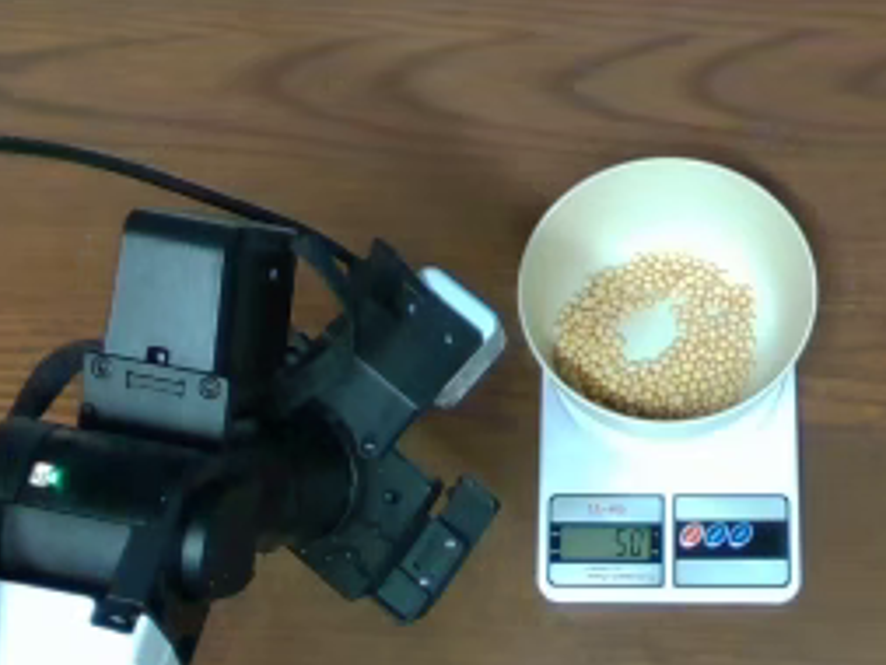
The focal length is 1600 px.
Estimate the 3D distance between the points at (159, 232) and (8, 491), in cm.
10.1
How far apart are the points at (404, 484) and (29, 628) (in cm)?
20.4
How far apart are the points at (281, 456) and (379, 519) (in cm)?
6.7
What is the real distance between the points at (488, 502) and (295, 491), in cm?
9.1
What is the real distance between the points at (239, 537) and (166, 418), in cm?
4.9
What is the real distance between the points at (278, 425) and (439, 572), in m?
0.098
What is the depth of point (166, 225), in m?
0.522
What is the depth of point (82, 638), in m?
0.460
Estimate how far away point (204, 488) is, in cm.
49.9
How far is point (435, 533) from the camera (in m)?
0.659
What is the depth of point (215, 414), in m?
0.530
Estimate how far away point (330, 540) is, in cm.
65.5
